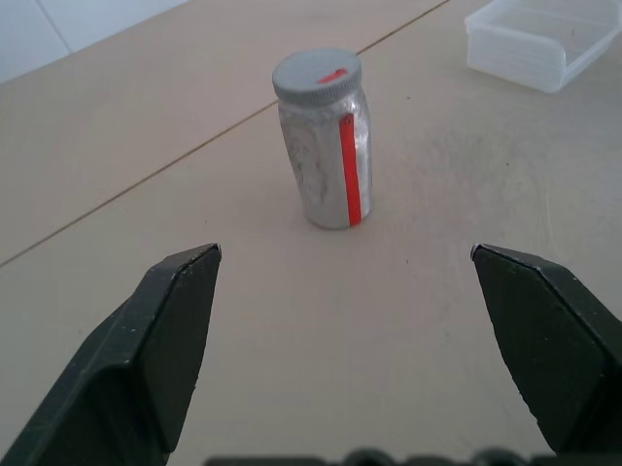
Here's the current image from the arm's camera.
Query: Estimate the distance from the camera to the silvery-grey lid at <318, 77>.
Result: Its depth is about 20.1 centimetres.
Query: Find the depth of the surface at <544, 110>.
Result: I'd estimate 30.1 centimetres.
Query: farther from camera: the surface at <547, 165> or the surface at <476, 252>?
Result: The farther one is the surface at <547, 165>.
Query: Check: the surface at <535, 376> nearer than 5 centimetres to camera?
Result: No.
Query: Assess if the surface at <278, 68> is at a larger distance from the camera than the surface at <527, 264>.
Result: Yes.
Query: Along the viewing direction, how far away is the surface at <491, 285>?
Result: 9.4 centimetres, roughly.
Query: How far is the silvery-grey lid at <318, 77> from the surface at <544, 110>?
Result: Close to 20.8 centimetres.
Query: Between the surface at <278, 68> and the surface at <491, 285>, how far is it?
Result: Best guess: 17.1 centimetres.
